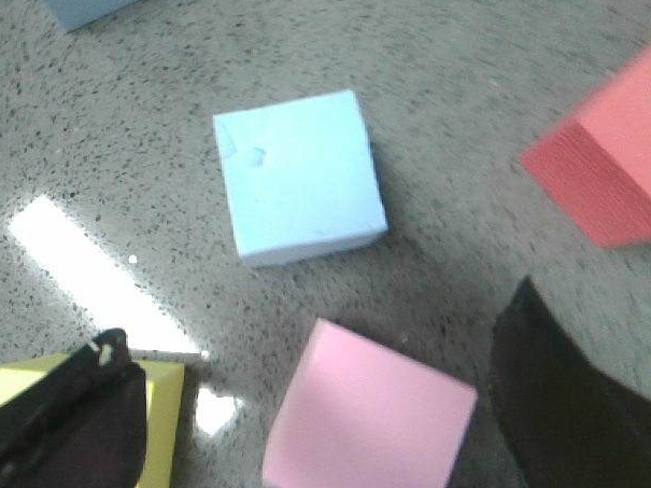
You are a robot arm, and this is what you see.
If you nudge a selection box from the pink cube located at 592,162 to the blue block located at 296,158 on this image using arrow keys, do you press left or right?
left

If the wrist camera were aimed at the blue block located at 296,158, which way should it pan to aim at the pink cube located at 592,162, right or left?
right

